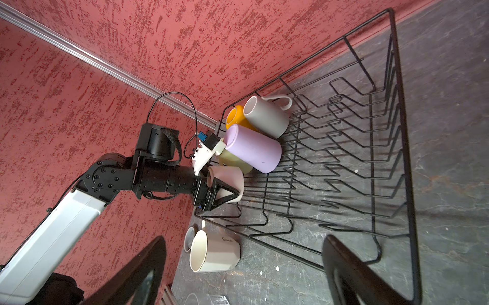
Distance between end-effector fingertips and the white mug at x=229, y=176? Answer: 32 cm
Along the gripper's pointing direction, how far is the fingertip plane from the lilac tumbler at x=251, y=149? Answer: 28 cm
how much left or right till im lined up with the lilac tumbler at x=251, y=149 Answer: 3 cm to the right
